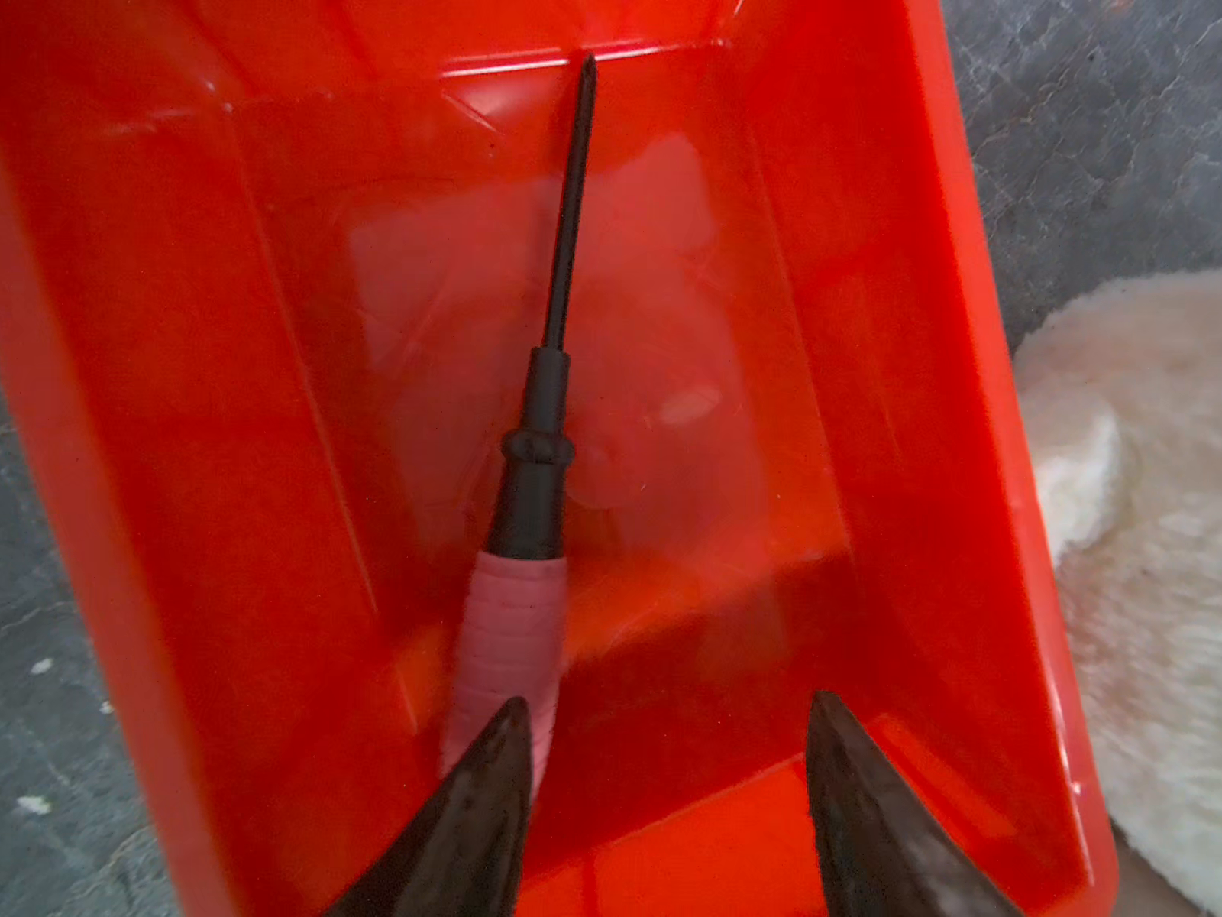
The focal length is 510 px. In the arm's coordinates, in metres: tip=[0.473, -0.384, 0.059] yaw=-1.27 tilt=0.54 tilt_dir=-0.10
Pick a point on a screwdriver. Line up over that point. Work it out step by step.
Screwdriver: pixel (511, 644)
Where the gripper would land: (632, 667)
Gap right in the image ≈ -0.028 m
Gap up in the image ≈ 0.015 m
Image right, in the arm's axes = (cos(yaw), sin(yaw)) = (cos(-1.27), sin(-1.27)) = (0.296, -0.955)
Image up, in the arm's axes = (-sin(yaw), cos(yaw)) = (0.955, 0.296)
Move = gap right * image right + gap up * image up = -0.028 * (0.296, -0.955) + 0.015 * (0.955, 0.296) = (0.006, 0.031) m
New position = tip + move = (0.473, -0.384) + (0.006, 0.031) = (0.479, -0.353) m
Length of the move = sqrt(0.006^2 + 0.031^2) = 0.032 m
Lined up before moving (within 0.02 m)? 0.032 >= 0.02, so no
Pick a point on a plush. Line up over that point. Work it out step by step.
Plush: pixel (1218, 453)
Where the gripper would land: (632, 667)
Gap right in the image ≈ 0.082 m
Gap up in the image ≈ 0.049 m
Image right, in the arm's axes = (cos(yaw), sin(yaw)) = (cos(-1.27), sin(-1.27)) = (0.296, -0.955)
Image up, in the arm's axes = (-sin(yaw), cos(yaw)) = (0.955, 0.296)
Move = gap right * image right + gap up * image up = 0.082 * (0.296, -0.955) + 0.049 * (0.955, 0.296) = (0.071, -0.064) m
New position = tip + move = (0.473, -0.384) + (0.071, -0.064) = (0.544, -0.448) m
Length of the move = sqrt(0.071^2 + (-0.064)^2) = 0.096 m
Lined up before moving (within 0.02 m)? 0.096 >= 0.02, so no
